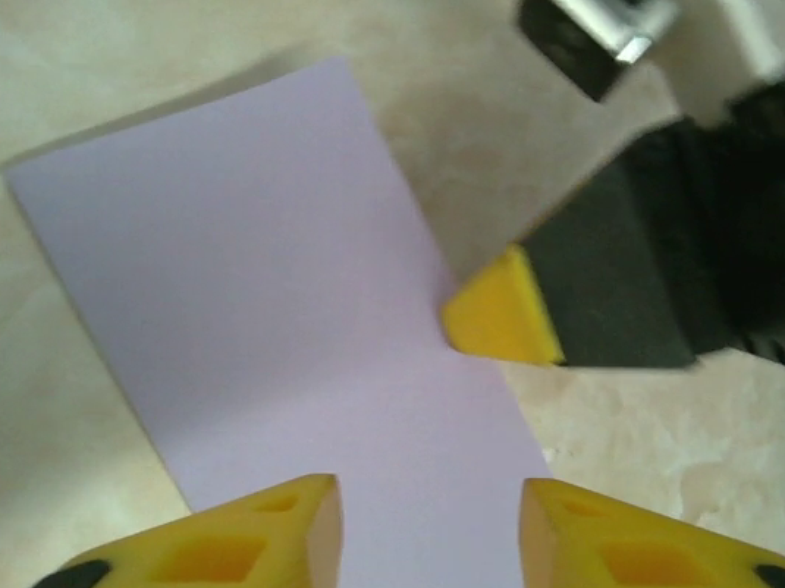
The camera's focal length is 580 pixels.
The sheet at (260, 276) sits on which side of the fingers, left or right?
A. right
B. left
B
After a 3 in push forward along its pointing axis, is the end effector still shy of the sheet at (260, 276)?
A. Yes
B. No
A
